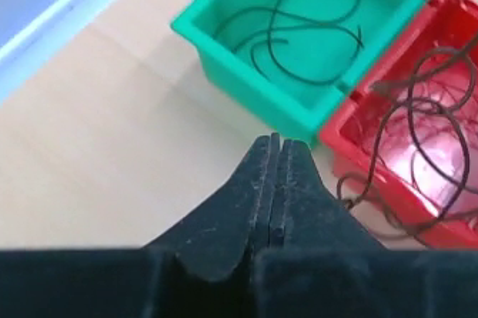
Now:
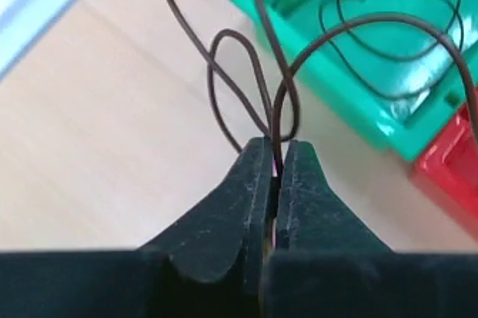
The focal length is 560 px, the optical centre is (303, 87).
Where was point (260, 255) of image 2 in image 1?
on the gripper
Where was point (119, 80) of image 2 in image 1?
[115, 78]
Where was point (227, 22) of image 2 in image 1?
hidden
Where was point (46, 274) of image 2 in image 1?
on the gripper
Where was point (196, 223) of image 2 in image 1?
on the gripper
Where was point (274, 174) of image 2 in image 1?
on the gripper
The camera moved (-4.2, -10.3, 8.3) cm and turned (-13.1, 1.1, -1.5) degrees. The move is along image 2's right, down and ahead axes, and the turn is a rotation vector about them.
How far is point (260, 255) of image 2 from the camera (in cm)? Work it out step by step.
Match in image 1: it moves with the camera, so can't triangulate
Depth by eye ~ 7.5 cm
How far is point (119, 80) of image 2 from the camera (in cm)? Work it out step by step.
Match in image 1: (115, 78)
Lens distortion: small
With the camera's turn undone = (115, 78) rotated by (13.1, -1.1, 1.5) degrees = (99, -59)
Parallax in y = -59 - 80 = -139 px
Pixels from centre = -59 - 87 = -146 px
Depth = (focal length * move down - pixels from centre * move ahead) / parallax = (560 * (-10.3) - (-146) * 8.3) / (-139) = (-5768 - (-1211.8)) / (-139) = -4556.2 / (-139) = 32.8 cm
